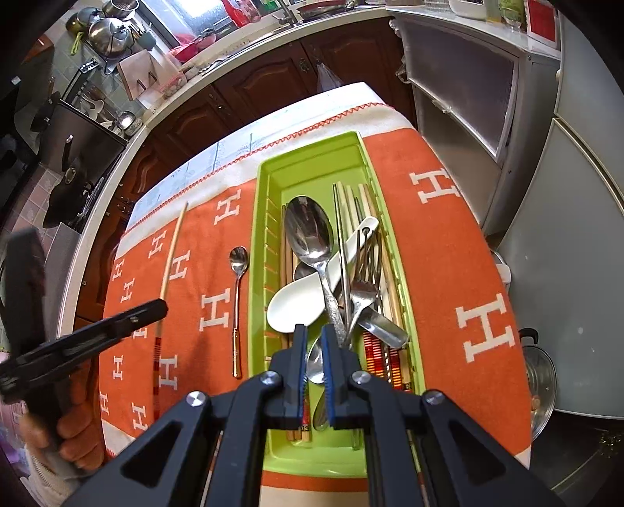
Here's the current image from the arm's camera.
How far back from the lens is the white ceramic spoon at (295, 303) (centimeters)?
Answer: 19.7
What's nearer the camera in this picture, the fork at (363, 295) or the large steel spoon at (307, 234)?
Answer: fork
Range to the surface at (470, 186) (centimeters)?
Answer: 66.5
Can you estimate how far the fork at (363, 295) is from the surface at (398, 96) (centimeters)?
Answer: 103.8
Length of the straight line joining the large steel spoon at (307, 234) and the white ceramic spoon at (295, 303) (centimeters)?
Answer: 5.9
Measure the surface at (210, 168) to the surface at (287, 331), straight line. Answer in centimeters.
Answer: 37.4
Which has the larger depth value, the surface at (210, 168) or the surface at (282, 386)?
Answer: surface at (210, 168)
